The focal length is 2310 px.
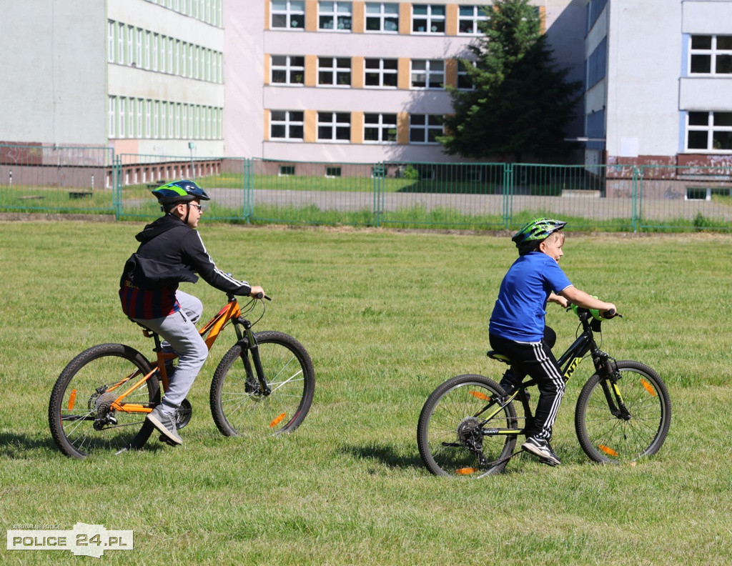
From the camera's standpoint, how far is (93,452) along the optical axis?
14922 mm

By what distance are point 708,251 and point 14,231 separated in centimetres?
1518

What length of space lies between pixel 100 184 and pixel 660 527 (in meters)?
59.1

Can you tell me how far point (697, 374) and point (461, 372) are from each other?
210 centimetres

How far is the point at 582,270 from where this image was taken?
125ft

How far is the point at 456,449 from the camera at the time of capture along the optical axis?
15.1 m

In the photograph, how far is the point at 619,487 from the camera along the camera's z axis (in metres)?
13.5

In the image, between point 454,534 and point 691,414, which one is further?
point 691,414

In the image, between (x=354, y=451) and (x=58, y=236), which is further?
(x=58, y=236)

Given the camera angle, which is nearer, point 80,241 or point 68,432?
point 68,432

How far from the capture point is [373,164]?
55.8 metres

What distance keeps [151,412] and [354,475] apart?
1.54 m

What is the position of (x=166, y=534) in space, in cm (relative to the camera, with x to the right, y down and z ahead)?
(-98, 124, 1137)

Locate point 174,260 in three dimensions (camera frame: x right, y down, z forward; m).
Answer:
(-1.20, -0.14, 14.47)

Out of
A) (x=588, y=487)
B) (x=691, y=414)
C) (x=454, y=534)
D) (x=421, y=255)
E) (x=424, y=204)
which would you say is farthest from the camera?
(x=424, y=204)

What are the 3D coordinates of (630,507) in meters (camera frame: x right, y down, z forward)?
(1.44, 1.23, 12.62)

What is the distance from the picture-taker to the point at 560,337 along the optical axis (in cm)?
2486

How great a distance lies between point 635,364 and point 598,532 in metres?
3.58

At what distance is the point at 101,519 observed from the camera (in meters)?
11.8

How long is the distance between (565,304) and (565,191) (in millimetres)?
44030

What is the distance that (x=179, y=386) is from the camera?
48.4 feet

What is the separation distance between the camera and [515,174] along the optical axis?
55.2 metres

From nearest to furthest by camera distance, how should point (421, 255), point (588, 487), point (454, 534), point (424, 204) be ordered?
point (454, 534), point (588, 487), point (421, 255), point (424, 204)
